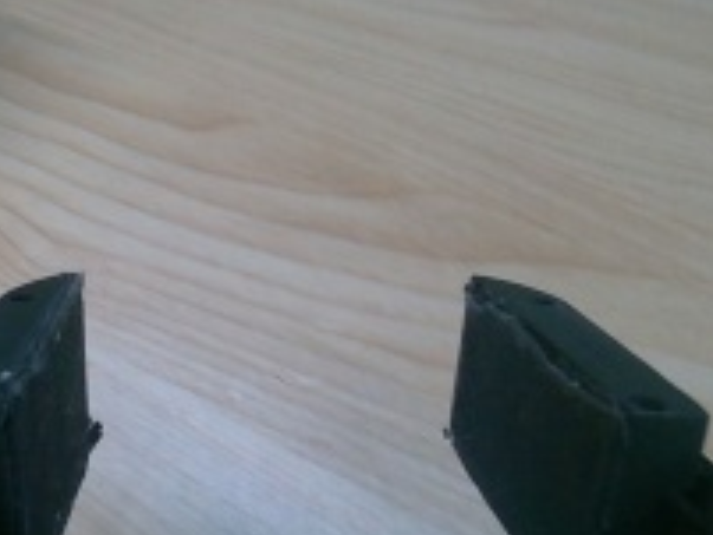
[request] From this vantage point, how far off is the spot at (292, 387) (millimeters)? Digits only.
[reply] 153
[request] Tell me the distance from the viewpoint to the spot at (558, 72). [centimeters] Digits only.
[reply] 24.8
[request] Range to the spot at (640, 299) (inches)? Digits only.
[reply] 7.3
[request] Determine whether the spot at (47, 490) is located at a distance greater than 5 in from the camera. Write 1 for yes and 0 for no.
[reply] 0
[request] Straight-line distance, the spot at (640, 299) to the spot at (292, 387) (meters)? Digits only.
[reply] 0.082
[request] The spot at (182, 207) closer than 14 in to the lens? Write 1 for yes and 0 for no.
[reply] 1
